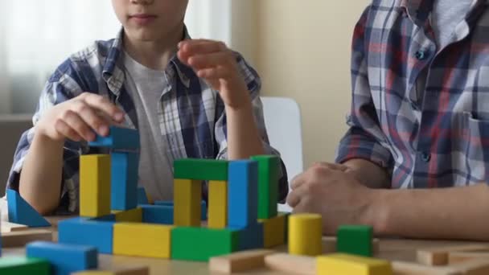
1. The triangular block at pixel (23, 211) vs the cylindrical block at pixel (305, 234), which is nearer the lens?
The cylindrical block.
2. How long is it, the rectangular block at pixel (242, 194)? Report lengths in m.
Around 0.09 meters.
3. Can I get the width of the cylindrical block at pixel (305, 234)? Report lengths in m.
Around 0.04 meters.
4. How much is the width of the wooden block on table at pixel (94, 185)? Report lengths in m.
Around 0.04 meters.
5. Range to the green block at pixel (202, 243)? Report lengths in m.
Around 1.56 meters.
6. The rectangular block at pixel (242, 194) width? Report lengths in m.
Around 0.04 meters.
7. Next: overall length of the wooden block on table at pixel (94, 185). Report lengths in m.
Around 0.08 meters.
